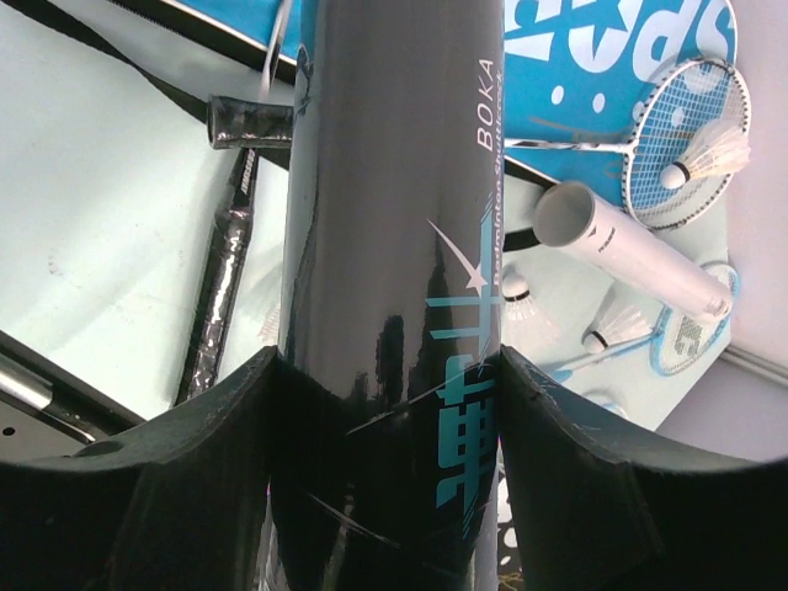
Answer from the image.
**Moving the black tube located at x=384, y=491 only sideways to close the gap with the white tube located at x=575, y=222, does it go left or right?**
right

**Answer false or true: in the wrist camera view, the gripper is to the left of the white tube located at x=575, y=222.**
true

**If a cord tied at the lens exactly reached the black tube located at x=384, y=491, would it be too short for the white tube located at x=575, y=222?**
yes

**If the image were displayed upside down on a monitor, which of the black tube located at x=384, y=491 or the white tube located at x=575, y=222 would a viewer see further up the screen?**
the black tube

